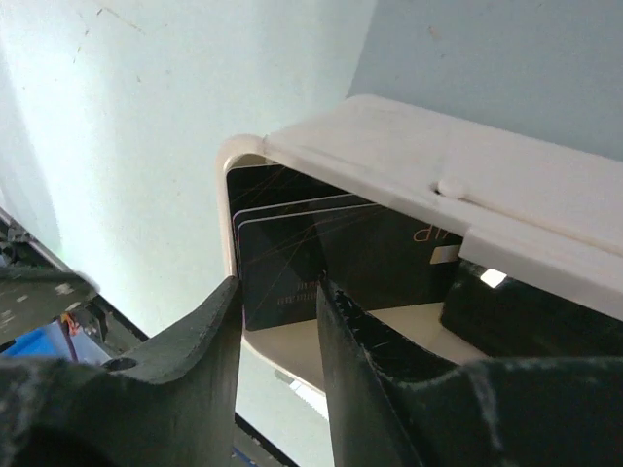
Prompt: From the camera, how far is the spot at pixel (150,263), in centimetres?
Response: 31.4 cm.

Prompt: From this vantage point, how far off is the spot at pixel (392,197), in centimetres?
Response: 9.1 cm.

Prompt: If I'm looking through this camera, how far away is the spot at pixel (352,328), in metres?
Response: 0.096 m.

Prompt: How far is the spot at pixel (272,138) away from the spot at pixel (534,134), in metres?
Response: 0.079 m.

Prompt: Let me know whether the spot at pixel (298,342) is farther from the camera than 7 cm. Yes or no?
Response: Yes.

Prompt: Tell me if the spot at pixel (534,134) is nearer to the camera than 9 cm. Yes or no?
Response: No.

